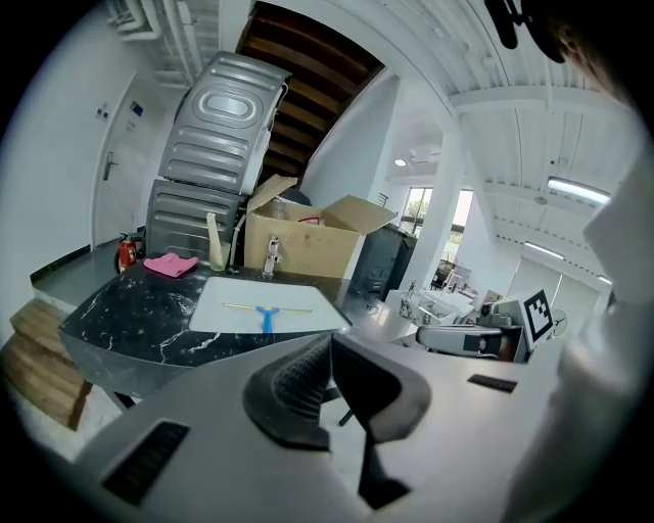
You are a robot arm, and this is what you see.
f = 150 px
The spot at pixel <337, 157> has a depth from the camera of 58 in.
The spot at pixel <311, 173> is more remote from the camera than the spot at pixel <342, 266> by 49 in.
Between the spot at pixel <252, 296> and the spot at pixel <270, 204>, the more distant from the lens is the spot at pixel <270, 204>.
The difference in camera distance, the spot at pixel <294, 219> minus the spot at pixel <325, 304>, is 23 in.
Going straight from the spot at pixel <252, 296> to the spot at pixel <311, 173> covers 84 in.
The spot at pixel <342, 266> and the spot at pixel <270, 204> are 22 in apart.
